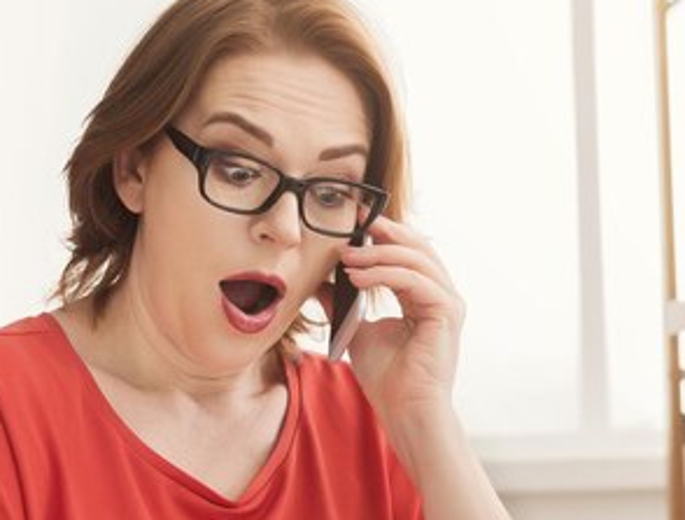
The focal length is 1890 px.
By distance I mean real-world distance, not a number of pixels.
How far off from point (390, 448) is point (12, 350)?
39cm

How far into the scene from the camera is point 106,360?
1.73 meters

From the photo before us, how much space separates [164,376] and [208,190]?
192 millimetres

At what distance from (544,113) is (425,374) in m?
1.24

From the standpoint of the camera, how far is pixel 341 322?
177 cm

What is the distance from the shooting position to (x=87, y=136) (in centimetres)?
176

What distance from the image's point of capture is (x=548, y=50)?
2.90 metres

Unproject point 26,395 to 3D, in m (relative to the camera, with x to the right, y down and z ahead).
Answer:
(-0.27, 0.11, 1.61)

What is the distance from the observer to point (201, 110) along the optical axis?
66.6 inches

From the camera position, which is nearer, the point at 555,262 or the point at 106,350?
the point at 106,350

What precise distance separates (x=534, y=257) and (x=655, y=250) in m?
0.18

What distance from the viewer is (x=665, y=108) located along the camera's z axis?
243 cm

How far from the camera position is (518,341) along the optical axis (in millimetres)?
2850

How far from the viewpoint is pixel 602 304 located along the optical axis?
282cm

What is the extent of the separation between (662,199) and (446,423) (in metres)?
0.85

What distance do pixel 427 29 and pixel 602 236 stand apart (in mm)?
422

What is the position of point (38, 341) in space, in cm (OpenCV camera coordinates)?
(-27, 7, 168)

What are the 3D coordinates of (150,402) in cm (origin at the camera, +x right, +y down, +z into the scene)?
(-17, 13, 172)

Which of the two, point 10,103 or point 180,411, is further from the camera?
point 10,103

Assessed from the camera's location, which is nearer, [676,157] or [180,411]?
[180,411]

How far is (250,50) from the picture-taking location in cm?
171
